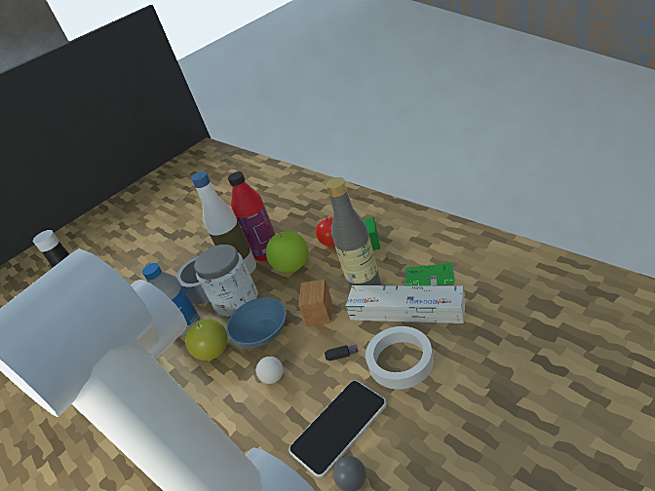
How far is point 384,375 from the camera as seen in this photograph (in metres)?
0.768

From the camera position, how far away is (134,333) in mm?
423

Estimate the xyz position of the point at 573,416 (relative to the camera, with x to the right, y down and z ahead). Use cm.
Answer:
(31.7, 22.0, 67.6)

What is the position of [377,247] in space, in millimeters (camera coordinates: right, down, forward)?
(98, 5, 1025)

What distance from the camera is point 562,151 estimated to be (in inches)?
95.92

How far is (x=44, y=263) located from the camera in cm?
131.2

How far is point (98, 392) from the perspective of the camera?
1.318 feet

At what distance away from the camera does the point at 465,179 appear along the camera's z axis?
2.458m

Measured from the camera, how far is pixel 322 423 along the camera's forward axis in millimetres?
751

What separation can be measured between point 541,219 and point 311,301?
1.533m

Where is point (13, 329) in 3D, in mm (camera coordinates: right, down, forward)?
(-221, 59, 367)

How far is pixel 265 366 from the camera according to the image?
815 mm

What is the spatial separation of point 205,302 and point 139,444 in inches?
24.49

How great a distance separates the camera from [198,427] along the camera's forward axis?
44.7 centimetres

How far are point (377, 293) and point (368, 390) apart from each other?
17.2 cm

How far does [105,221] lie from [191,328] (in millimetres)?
658

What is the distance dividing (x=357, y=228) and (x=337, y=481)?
1.238ft

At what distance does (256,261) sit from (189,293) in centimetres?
15.5
